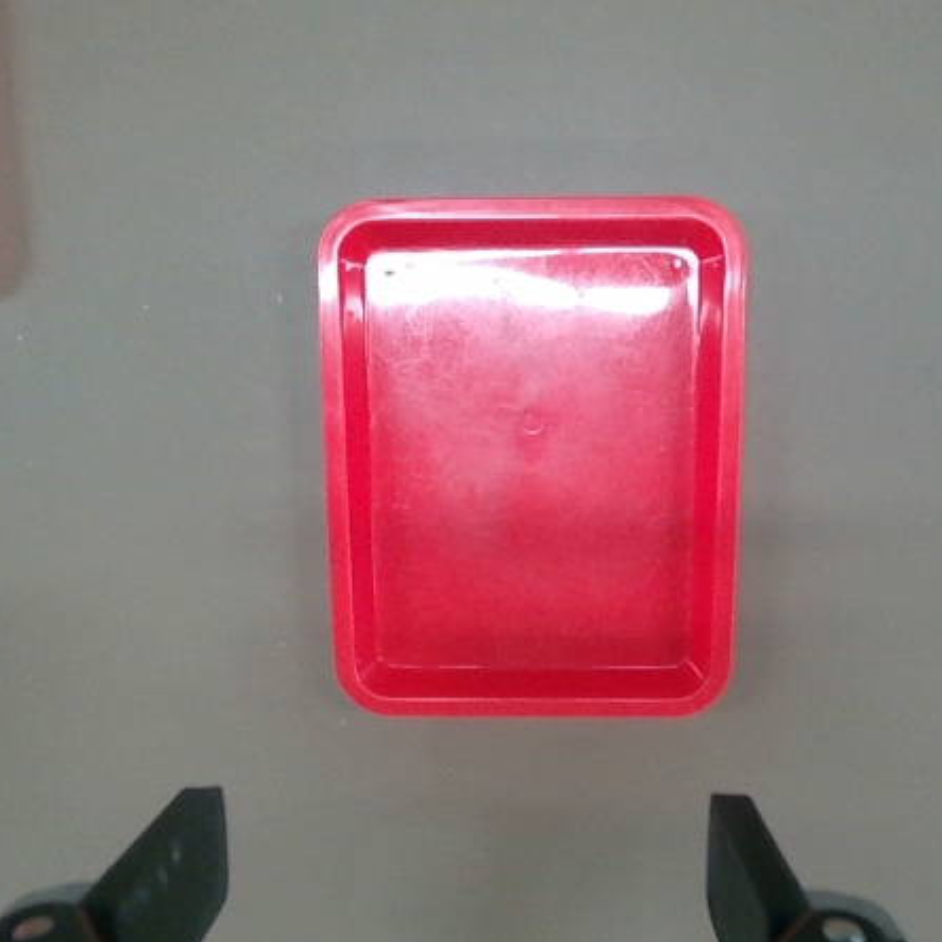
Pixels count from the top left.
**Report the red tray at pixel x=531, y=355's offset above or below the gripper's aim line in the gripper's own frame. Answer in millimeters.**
up 118 millimeters

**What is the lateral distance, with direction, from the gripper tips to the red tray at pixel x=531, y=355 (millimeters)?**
right 16 millimeters

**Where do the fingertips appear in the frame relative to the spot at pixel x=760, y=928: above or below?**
above

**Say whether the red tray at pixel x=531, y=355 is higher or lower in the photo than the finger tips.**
higher

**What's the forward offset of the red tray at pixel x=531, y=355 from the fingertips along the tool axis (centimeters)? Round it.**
39 centimeters

